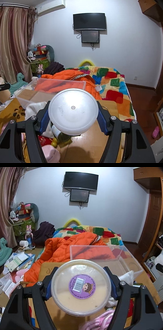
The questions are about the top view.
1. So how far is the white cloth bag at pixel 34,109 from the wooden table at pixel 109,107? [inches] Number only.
11
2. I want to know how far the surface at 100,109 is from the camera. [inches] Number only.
4
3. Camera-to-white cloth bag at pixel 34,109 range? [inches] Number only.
7
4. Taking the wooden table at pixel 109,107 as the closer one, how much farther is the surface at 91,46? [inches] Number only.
52
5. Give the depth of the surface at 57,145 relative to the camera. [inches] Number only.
6
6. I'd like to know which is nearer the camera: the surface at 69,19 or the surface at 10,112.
surface at 10,112
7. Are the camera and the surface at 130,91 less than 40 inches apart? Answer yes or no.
no
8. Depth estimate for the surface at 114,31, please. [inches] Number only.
53
